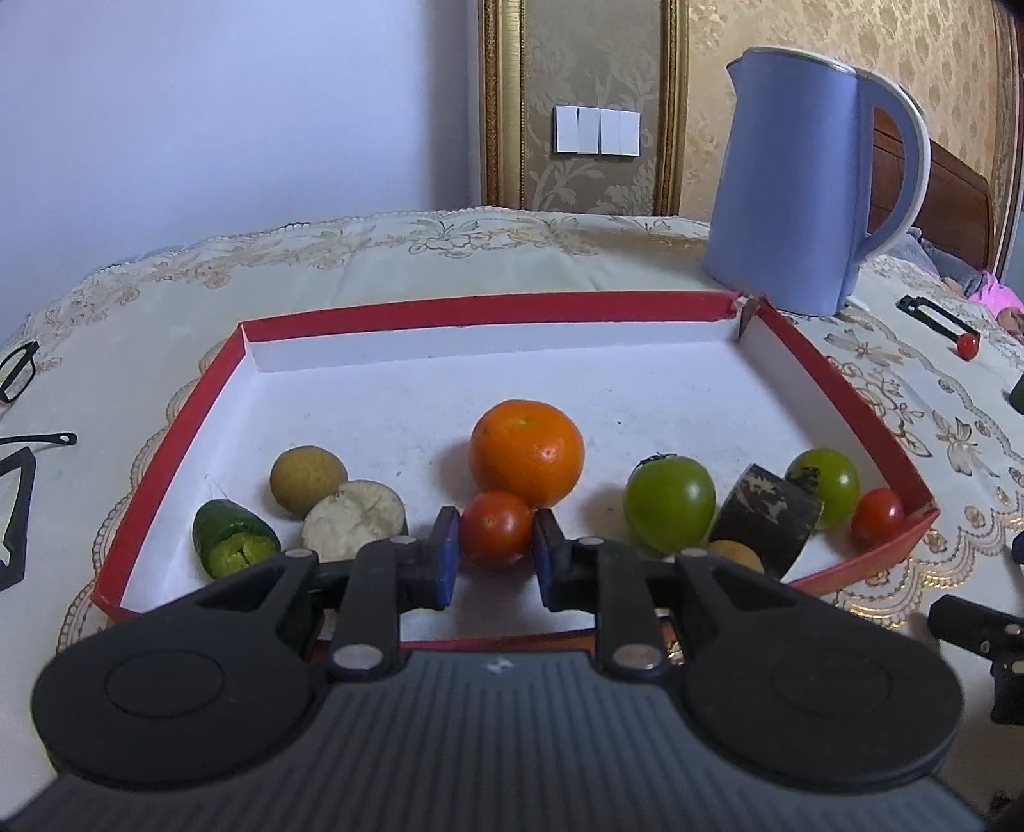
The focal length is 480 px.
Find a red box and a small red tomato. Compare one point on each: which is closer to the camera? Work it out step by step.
Red box: pixel (487, 308), depth: about 26.0 cm
Small red tomato: pixel (496, 528), depth: about 13.7 cm
Comparison: 13.7 < 26.0
Closer: small red tomato
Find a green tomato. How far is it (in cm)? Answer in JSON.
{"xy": [669, 503], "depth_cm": 15.1}
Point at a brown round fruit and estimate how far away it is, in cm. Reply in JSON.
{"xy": [308, 480], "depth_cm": 16.2}
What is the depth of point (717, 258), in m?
0.385
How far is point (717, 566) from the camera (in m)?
0.085
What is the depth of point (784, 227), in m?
0.318
